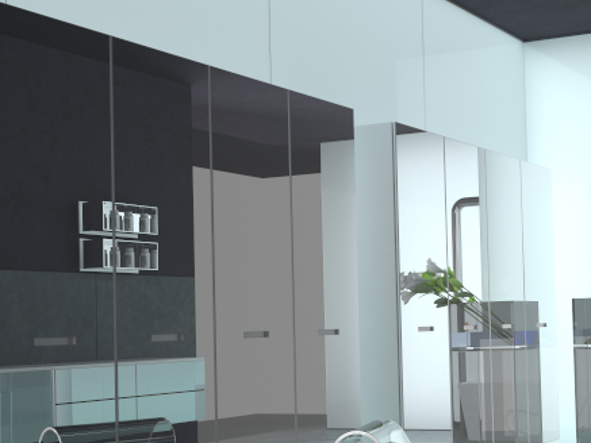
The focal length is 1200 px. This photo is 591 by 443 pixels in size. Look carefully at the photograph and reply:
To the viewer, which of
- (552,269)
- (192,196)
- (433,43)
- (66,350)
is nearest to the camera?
(66,350)

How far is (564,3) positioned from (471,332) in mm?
2824

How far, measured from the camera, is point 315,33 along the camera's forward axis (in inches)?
293

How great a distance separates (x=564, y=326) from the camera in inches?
395

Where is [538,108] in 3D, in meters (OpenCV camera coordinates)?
(2.11, -0.99, 10.30)

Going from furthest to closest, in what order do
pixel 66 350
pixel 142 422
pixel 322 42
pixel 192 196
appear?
pixel 322 42, pixel 192 196, pixel 142 422, pixel 66 350

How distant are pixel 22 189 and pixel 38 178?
10cm

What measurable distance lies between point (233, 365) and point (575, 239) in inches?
198

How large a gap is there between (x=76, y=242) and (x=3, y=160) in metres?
0.48

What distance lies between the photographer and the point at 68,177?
16.3 ft

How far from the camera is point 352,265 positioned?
683 centimetres

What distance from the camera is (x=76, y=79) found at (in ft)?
16.5

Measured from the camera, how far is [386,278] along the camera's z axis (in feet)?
24.2

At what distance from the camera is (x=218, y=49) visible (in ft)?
21.6

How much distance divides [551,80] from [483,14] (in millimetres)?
1096

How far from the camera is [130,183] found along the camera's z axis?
528cm

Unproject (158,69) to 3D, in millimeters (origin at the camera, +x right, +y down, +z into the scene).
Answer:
(-597, -674, 5493)

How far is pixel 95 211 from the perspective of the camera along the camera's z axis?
5080 mm

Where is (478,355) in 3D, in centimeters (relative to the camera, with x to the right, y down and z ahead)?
(126, 93, 823)

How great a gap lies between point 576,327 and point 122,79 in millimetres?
5066

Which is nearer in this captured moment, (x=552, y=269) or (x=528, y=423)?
(x=528, y=423)

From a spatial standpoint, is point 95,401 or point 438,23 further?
point 438,23
